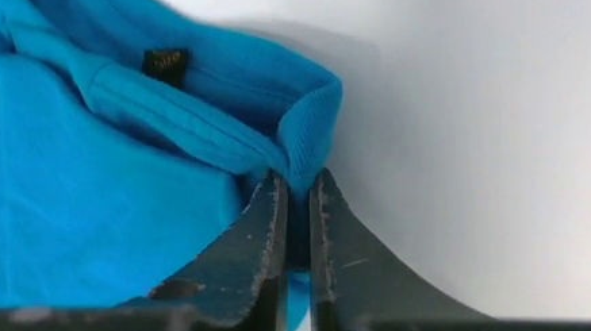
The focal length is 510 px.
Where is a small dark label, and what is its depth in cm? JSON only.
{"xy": [165, 66], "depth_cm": 21.3}
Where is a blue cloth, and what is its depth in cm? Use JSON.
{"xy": [33, 39], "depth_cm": 23.1}
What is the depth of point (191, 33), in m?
0.22
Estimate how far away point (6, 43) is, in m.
0.24
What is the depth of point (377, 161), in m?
0.20
